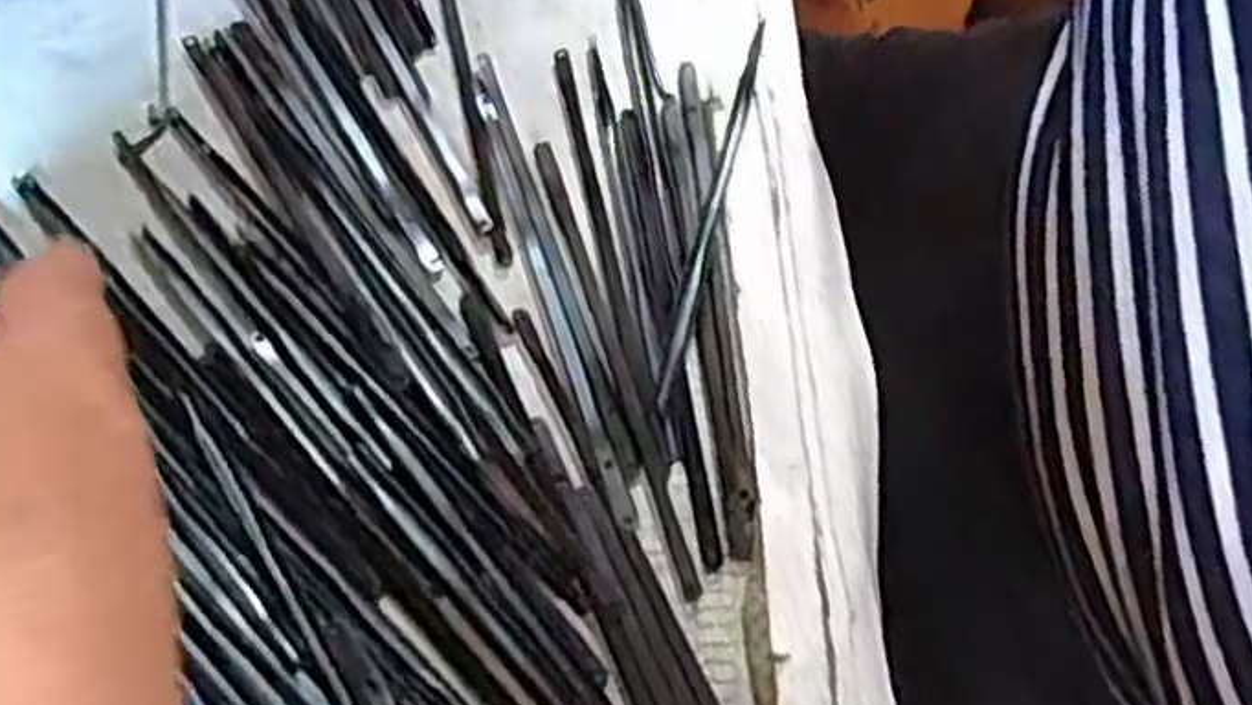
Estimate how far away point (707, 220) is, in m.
0.249
